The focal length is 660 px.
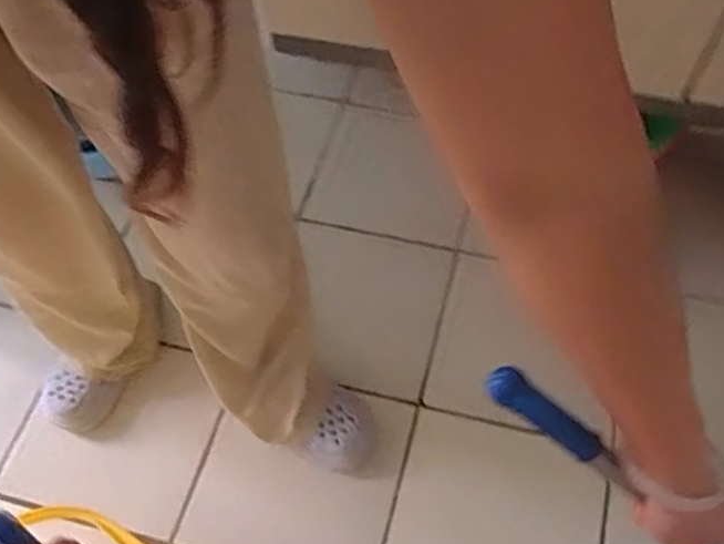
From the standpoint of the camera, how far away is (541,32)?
241 millimetres

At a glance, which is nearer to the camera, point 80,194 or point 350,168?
point 80,194

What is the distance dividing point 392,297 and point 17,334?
0.716 metres

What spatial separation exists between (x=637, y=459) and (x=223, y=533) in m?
0.693

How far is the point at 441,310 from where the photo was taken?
112.5 centimetres

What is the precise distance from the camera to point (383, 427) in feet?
3.275

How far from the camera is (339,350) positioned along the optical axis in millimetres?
1053

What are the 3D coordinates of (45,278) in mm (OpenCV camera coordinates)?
(-377, 12, 803)

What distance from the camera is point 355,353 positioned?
41.64 inches

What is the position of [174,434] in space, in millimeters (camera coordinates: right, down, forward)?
(-299, 264, 1040)

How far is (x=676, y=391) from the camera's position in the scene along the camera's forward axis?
349mm

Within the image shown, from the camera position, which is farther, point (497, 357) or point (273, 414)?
point (497, 357)

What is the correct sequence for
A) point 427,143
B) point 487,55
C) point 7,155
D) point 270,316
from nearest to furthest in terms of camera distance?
point 487,55 → point 7,155 → point 270,316 → point 427,143

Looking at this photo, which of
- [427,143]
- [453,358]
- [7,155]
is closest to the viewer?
[7,155]

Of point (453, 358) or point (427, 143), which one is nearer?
point (453, 358)

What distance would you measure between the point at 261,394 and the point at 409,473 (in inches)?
10.21

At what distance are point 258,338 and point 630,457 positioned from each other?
566 mm

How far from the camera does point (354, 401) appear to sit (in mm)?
1007

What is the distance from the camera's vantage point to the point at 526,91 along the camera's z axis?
0.258 meters

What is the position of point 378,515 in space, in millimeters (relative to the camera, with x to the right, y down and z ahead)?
(24, 364, 945)

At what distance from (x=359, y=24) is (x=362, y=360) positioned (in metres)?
0.505

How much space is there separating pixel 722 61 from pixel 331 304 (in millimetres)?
647

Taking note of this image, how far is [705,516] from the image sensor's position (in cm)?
43.8
